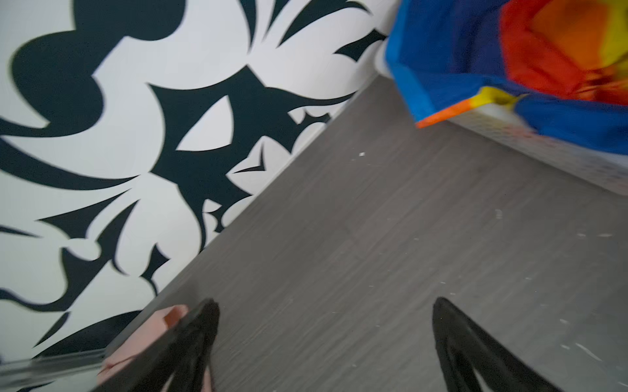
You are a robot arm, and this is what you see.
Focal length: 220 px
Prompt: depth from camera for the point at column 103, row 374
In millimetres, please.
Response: 405 mm.

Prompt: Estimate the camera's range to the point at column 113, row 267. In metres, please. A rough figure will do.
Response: 0.43 m.

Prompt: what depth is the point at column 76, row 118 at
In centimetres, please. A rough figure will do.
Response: 28 cm.

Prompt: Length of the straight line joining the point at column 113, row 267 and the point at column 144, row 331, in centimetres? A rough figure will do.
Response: 13 cm.

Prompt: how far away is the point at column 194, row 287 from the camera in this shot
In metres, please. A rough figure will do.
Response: 0.46 m.

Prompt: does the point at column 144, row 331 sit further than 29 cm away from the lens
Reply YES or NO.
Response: YES.

